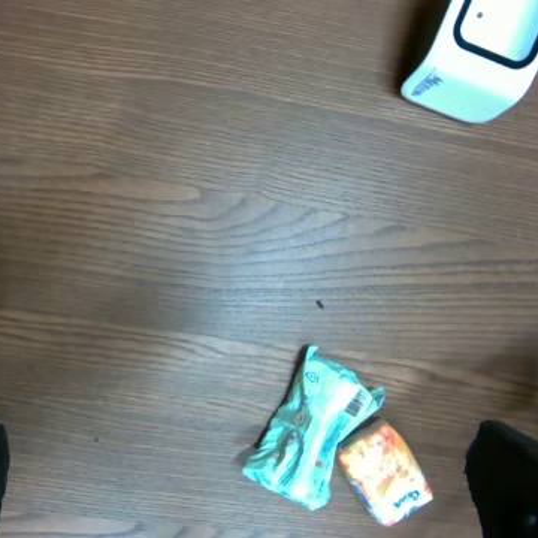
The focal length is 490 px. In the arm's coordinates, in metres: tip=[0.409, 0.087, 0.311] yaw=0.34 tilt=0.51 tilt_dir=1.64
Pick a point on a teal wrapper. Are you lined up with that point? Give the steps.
Teal wrapper: pixel (331, 402)
Spot straight below the gripper: (175, 321)
Offset right in the image ≈ 0.126 m
Offset up in the image ≈ -0.065 m
Image right, in the arm's axes = (cos(yaw), sin(yaw)) = (cos(0.34), sin(0.34)) = (0.943, 0.333)
Image up, in the arm's axes = (-sin(yaw), cos(yaw)) = (-0.333, 0.943)
Move = offset right * image right + offset up * image up = 0.126 * (0.943, 0.333) + (-0.065) * (-0.333, 0.943) = (0.140, -0.019) m
New position = tip + move = (0.409, 0.087) + (0.140, -0.019) = (0.549, 0.068) m
Distance to move = sqrt(0.140^2 + (-0.019)^2) = 0.141 m
Lined up (within 0.02 m)? 0.141 >= 0.02, so no
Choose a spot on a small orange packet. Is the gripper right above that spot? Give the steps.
Small orange packet: pixel (377, 462)
Spot straight below the gripper: (175, 321)
Offset right in the image ≈ 0.168 m
Offset up in the image ≈ -0.116 m
Image right, in the arm's axes = (cos(yaw), sin(yaw)) = (cos(0.34), sin(0.34)) = (0.943, 0.333)
Image up, in the arm's axes = (-sin(yaw), cos(yaw)) = (-0.333, 0.943)
Move = offset right * image right + offset up * image up = 0.168 * (0.943, 0.333) + (-0.116) * (-0.333, 0.943) = (0.197, -0.053) m
New position = tip + move = (0.409, 0.087) + (0.197, -0.053) = (0.606, 0.034) m
Distance to move = sqrt(0.197^2 + (-0.053)^2) = 0.204 m
Lined up (within 0.02 m)? 0.204 >= 0.02, so no
